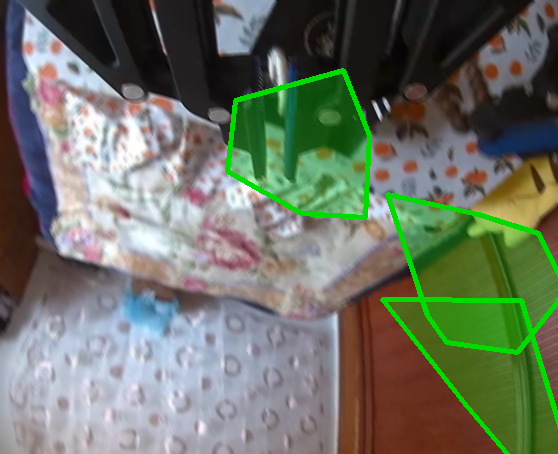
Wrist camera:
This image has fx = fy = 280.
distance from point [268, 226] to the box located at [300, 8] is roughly 27.8 in
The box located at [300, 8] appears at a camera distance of 7.0 in.
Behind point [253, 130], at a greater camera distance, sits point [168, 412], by 51.2 in.
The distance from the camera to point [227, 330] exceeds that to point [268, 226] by 40.6 in.
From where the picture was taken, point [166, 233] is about 37.6 in away.
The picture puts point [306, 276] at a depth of 45.4 in.
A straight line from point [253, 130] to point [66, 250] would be 53.7 in long.
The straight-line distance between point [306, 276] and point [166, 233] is 23.2 in.
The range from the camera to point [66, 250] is 40.1 in.
